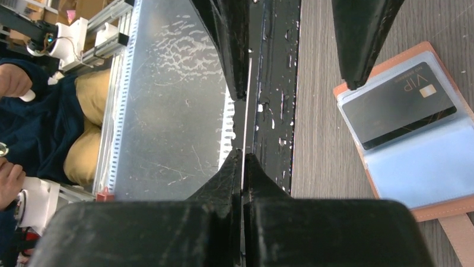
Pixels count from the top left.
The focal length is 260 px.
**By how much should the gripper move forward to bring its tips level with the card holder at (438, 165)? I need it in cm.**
3.7

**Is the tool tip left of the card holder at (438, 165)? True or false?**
true

